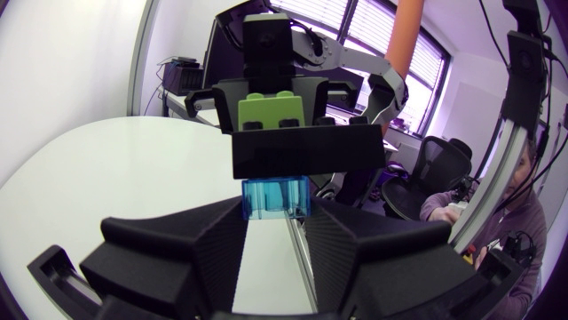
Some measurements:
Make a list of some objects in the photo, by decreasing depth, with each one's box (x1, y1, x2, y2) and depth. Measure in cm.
black office chair: [382, 136, 471, 220], 119.5 cm
black electronic device: [162, 58, 203, 96], 115.0 cm
black electronic device: [243, 13, 296, 84], 16.8 cm

